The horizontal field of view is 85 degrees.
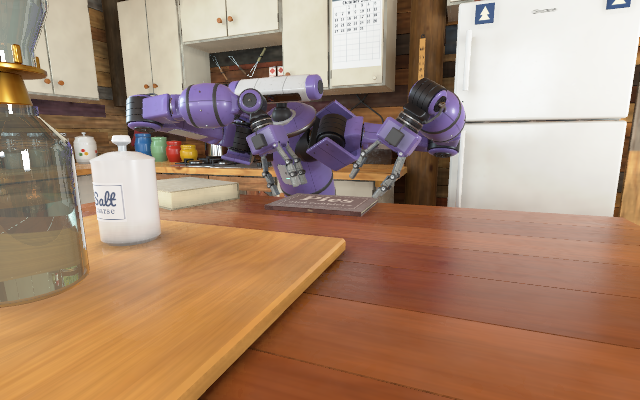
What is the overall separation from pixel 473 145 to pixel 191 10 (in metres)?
2.147

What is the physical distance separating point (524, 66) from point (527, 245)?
1.108 meters

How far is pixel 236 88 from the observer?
3.905ft

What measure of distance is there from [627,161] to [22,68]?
257.8 cm

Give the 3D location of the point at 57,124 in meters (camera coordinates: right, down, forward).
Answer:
(-2.067, -0.594, 2.732)

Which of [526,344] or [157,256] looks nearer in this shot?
[526,344]

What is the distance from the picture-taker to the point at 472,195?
154.5cm

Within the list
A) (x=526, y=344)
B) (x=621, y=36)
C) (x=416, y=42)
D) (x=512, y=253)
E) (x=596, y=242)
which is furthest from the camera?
(x=416, y=42)

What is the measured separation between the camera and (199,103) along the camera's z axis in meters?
0.929

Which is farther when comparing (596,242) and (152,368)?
(596,242)

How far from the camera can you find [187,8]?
2467mm

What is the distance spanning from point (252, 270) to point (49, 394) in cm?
23.2

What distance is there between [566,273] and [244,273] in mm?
433

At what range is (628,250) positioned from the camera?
56.5 centimetres

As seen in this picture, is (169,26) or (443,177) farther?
(169,26)

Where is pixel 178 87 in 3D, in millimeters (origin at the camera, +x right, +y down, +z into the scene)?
(-1065, -847, 2613)

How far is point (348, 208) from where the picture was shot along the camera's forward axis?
2.799 ft

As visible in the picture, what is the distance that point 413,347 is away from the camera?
1.024 ft

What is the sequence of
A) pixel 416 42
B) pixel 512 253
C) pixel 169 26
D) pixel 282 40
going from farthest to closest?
pixel 169 26, pixel 282 40, pixel 416 42, pixel 512 253

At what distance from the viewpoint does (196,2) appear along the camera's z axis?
7.979 ft

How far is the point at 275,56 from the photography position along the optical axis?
2625mm

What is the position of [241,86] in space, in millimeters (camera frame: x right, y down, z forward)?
(-269, -388, 1187)

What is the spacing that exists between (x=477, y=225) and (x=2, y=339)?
0.744 meters
